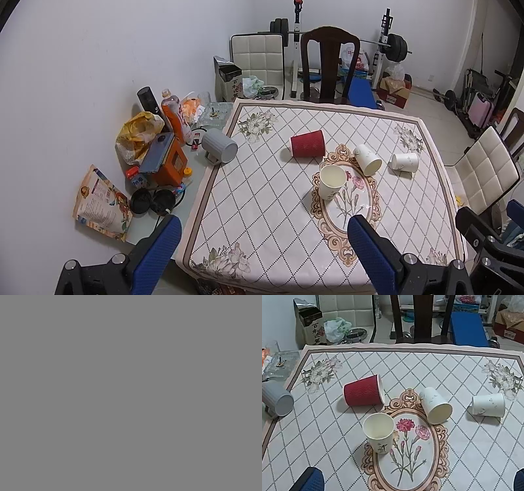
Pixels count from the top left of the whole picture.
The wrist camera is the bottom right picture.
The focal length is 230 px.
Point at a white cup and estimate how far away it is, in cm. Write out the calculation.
Pixel: (379, 430)
Endpoints: (375, 452), (379, 412)
Span in the image = sqrt((379 - 375)**2 + (452 - 412)**2) = 40 px
Physical span ~ 9.7 cm
Depth = focal length * physical span / span in the image = 230 * 9.7 / 40 = 55.8 cm
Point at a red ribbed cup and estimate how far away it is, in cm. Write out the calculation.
Pixel: (362, 391)
Endpoints: (364, 377), (364, 405)
Span in the image = 405 - 377 = 28 px
Physical span ~ 7.7 cm
Depth = focal length * physical span / span in the image = 230 * 7.7 / 28 = 63.2 cm
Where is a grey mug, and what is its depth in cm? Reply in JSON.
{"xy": [278, 402], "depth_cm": 56.8}
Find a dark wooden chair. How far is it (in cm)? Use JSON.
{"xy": [424, 300], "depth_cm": 128.7}
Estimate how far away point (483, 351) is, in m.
0.834
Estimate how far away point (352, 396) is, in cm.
60.5
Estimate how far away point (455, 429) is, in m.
0.605
